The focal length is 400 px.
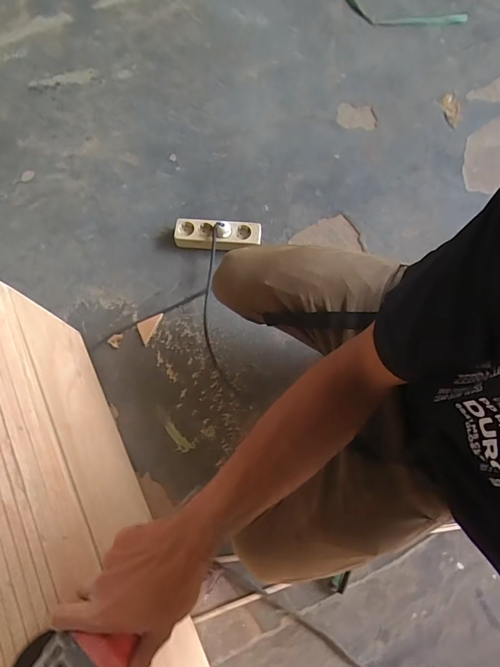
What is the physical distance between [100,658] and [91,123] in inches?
43.87

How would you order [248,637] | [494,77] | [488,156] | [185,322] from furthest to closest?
[494,77] → [488,156] → [185,322] → [248,637]

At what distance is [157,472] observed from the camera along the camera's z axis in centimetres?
80.4

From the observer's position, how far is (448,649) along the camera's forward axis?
704 mm

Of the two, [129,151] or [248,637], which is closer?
[248,637]

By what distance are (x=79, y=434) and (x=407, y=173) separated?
37.82 inches

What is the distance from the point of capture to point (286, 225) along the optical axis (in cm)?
97.9

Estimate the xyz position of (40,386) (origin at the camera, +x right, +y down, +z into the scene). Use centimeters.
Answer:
(-30.6, 7.7, 57.9)

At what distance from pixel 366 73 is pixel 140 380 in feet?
3.332

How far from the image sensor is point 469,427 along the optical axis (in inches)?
12.93

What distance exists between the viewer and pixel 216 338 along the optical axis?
2.910 feet

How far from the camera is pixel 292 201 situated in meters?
0.995

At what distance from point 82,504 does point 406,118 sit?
1.181 meters

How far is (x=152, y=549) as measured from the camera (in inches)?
14.33

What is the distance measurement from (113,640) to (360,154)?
1088mm

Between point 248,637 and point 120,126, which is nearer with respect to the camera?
point 248,637

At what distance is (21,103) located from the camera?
1.030 meters

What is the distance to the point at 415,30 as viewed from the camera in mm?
1193

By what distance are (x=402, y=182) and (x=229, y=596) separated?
0.993m

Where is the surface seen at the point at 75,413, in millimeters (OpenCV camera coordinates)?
(-287, 132, 652)

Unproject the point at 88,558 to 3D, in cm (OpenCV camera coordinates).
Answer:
(-19.4, 26.9, 47.5)

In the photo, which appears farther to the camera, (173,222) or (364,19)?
(364,19)

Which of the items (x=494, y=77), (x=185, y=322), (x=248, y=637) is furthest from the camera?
(x=494, y=77)
